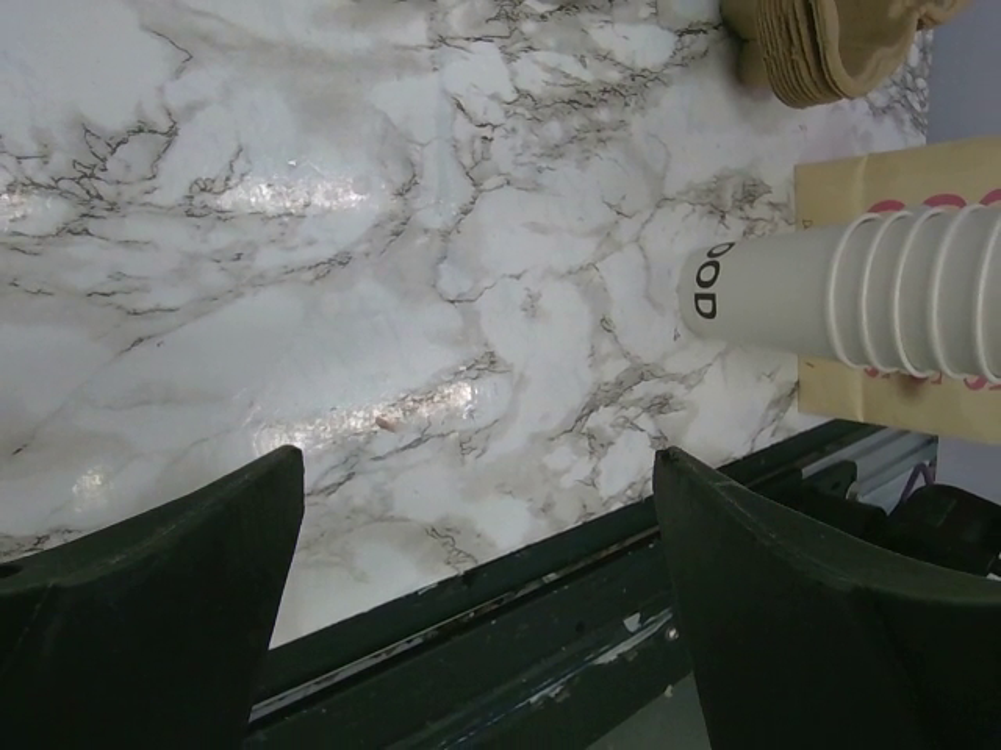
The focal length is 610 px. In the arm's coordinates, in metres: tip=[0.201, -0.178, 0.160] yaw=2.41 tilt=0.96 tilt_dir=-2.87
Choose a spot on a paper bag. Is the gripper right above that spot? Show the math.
Paper bag: at (957, 172)
Spot straight below the gripper: (282, 396)
Error right in the image ≈ 0.406 m
Error up in the image ≈ 0.125 m
Image right, in the arm's axes = (cos(yaw), sin(yaw)) = (cos(2.41), sin(2.41)) = (-0.744, 0.668)
Image up, in the arm's axes = (-sin(yaw), cos(yaw)) = (-0.668, -0.744)
Move = error right * image right + error up * image up = 0.406 * (-0.744, 0.668) + 0.125 * (-0.668, -0.744) = (-0.386, 0.178) m
New position = tip + move = (0.201, -0.178) + (-0.386, 0.178) = (-0.185, 0.000) m
Distance to move = sqrt((-0.386)^2 + 0.178^2) = 0.425 m
Lined up (within 0.02 m)? 0.425 >= 0.02, so no
